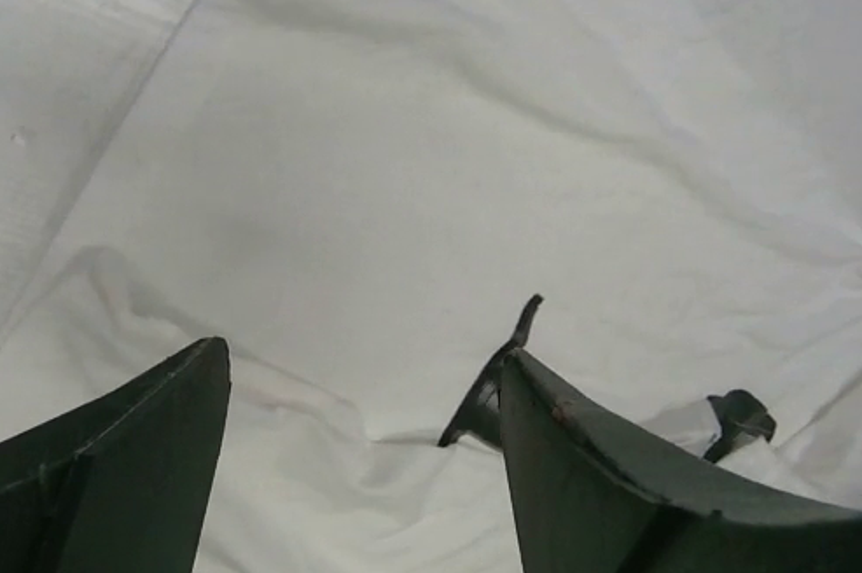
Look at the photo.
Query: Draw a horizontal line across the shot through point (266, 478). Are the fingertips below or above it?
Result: above
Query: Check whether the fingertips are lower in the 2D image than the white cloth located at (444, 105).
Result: yes
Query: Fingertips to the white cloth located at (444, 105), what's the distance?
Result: roughly 166 mm
